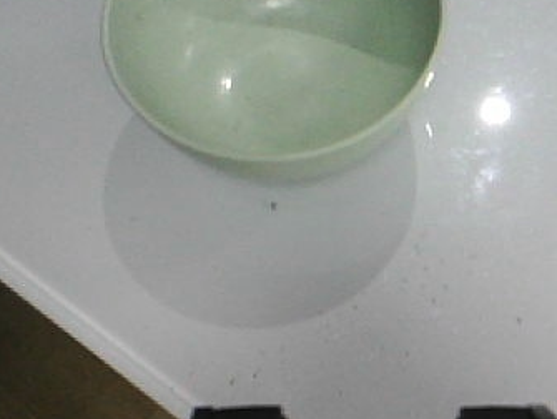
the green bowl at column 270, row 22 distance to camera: 0.389 meters
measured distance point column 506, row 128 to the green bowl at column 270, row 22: 0.120 meters
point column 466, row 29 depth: 0.382 meters
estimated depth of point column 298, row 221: 0.350 meters
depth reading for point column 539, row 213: 0.340 meters
